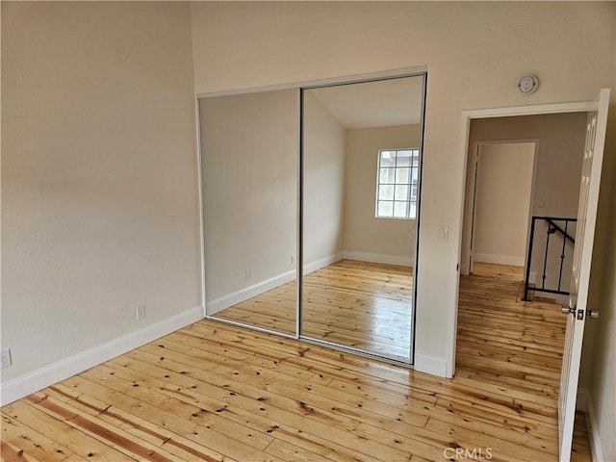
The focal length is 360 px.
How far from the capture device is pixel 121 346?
10.7 ft

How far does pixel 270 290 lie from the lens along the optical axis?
4.14 metres

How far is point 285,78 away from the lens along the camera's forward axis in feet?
10.9

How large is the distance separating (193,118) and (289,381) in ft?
9.22

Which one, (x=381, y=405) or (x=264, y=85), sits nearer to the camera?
(x=381, y=405)

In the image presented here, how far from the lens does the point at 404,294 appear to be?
3.31m

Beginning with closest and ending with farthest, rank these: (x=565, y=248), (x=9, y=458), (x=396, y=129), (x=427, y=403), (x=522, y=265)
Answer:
(x=9, y=458) < (x=427, y=403) < (x=396, y=129) < (x=565, y=248) < (x=522, y=265)

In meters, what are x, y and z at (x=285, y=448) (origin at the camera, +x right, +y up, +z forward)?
(-0.13, -1.29, 2.14)

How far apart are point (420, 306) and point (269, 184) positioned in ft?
6.59

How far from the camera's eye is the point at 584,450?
7.11 feet

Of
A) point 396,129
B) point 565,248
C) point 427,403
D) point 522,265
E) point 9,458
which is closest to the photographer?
point 9,458

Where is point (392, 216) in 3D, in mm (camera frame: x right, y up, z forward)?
(777, 138, 3316)

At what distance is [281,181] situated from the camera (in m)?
3.85

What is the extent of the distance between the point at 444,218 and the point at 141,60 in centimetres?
297

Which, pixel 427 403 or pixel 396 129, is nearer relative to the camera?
pixel 427 403

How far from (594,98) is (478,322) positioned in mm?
2688

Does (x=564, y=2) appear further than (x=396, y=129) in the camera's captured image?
No

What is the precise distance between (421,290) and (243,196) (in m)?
2.18

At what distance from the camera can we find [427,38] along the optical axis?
8.93 ft

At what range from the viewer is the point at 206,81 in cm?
374

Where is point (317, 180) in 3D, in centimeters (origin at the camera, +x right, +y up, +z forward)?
(9, 52, 370)

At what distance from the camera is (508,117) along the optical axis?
17.8 ft

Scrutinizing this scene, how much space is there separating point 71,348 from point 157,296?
2.81ft
